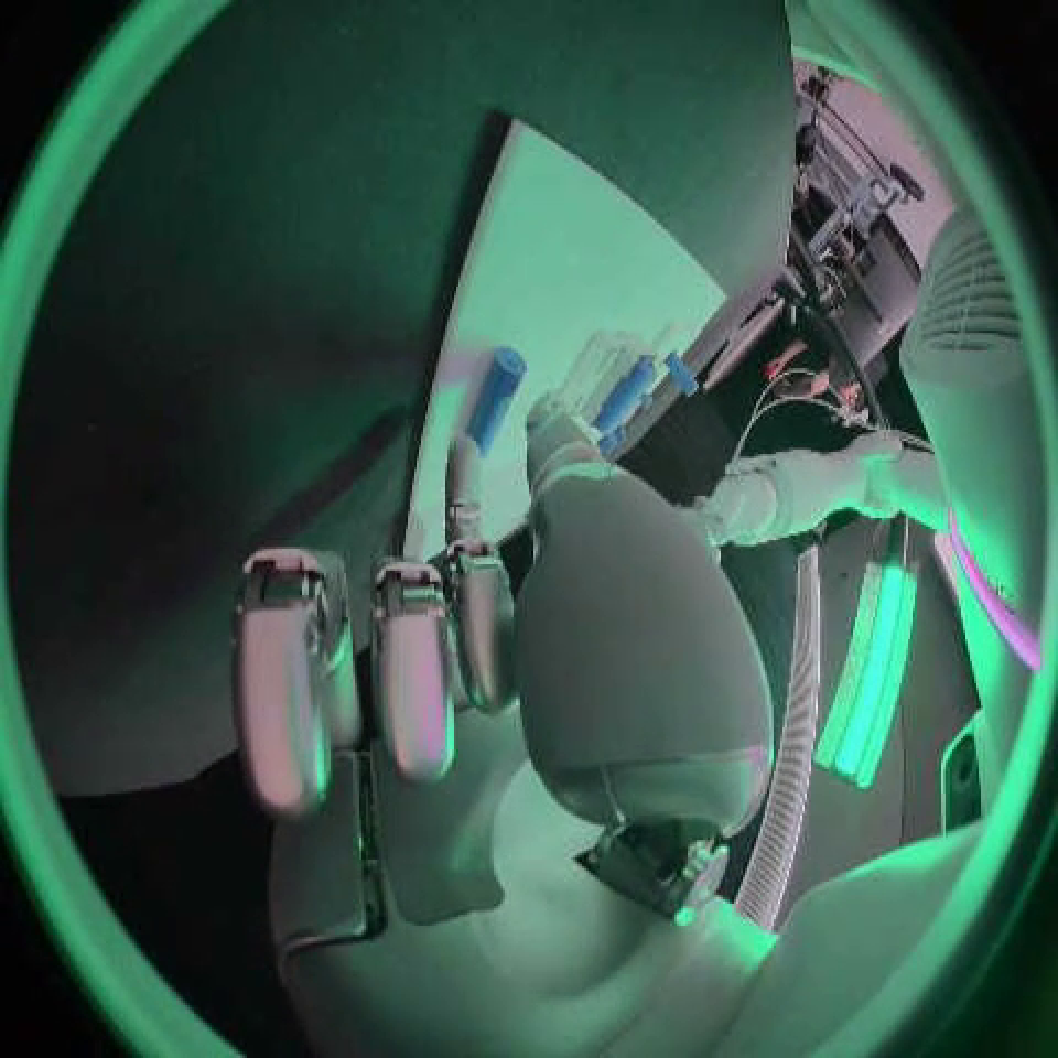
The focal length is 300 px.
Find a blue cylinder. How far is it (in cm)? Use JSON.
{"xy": [627, 395], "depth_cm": 21.2}
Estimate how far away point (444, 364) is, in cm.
11.3
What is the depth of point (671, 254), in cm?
14.7
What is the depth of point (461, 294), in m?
0.09
